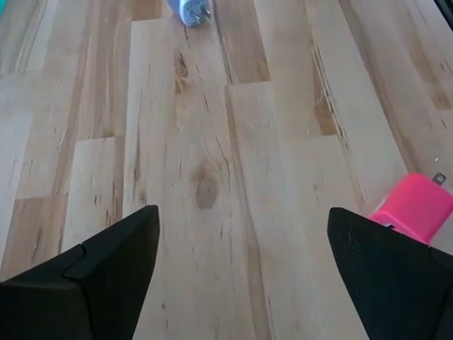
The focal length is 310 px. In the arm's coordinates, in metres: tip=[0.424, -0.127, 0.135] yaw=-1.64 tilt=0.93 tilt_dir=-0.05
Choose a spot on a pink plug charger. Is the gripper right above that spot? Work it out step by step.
Pink plug charger: pixel (415, 208)
Spot straight below the gripper: (236, 294)
Gap right in the image ≈ 0.111 m
Gap up in the image ≈ 0.041 m
Image right, in the arm's axes = (cos(yaw), sin(yaw)) = (cos(-1.64), sin(-1.64)) = (-0.069, -0.998)
Image up, in the arm's axes = (-sin(yaw), cos(yaw)) = (0.998, -0.069)
Move = gap right × image right + gap up × image up = 0.111 × (-0.069, -0.998) + 0.041 × (0.998, -0.069) = (0.033, -0.114) m
Goal = tip + move = (0.424, -0.127) + (0.033, -0.114) = (0.457, -0.241) m
Length of the move = √(0.033² + (-0.114)²) = 0.119 m
Lined up (within 0.02 m)? 0.119 ≥ 0.02, so no
